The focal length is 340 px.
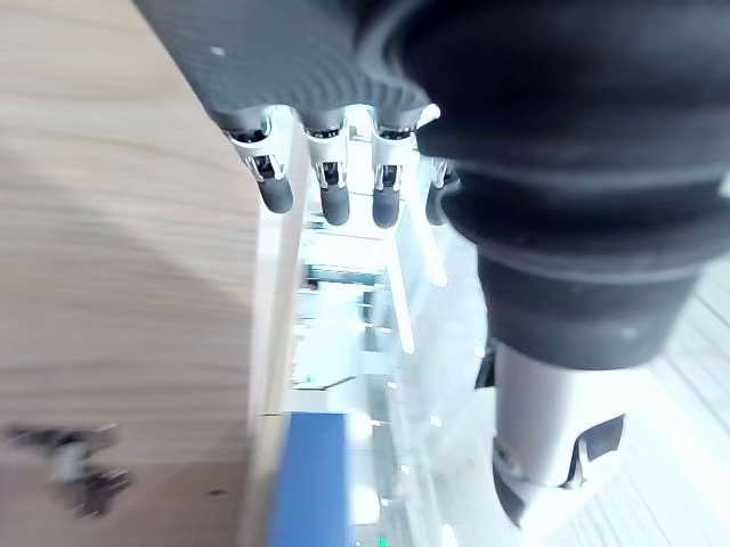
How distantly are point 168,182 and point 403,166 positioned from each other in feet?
0.325

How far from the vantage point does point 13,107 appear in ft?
0.417

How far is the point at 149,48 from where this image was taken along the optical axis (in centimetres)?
12.3

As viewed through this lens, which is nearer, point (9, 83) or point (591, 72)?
point (591, 72)

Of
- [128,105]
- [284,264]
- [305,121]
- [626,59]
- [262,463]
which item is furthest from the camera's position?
[262,463]

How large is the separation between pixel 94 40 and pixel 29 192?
0.069 m

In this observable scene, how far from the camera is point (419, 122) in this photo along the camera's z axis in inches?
4.48

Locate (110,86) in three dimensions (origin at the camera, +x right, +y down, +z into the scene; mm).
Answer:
(-98, -73, 127)

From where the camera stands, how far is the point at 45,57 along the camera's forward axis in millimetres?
121

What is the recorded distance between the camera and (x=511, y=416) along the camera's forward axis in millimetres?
80

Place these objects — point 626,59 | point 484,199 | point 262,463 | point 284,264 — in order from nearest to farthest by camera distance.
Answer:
point 626,59 < point 484,199 < point 284,264 < point 262,463

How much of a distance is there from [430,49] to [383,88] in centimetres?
2.2

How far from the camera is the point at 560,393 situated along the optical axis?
67mm

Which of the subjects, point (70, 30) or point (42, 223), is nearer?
point (70, 30)

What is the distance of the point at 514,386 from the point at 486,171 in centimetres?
4.6

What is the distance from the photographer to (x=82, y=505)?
0.814 feet

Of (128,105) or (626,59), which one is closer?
(626,59)

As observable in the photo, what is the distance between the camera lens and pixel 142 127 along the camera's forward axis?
135 millimetres

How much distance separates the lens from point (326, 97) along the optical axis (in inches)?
2.87

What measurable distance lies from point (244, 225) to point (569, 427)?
0.474 ft

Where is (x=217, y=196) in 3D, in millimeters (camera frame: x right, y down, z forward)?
(-69, -38, 151)

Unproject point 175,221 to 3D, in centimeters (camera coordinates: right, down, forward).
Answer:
(-8.9, -2.8, 15.5)

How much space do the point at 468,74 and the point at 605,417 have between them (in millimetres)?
68
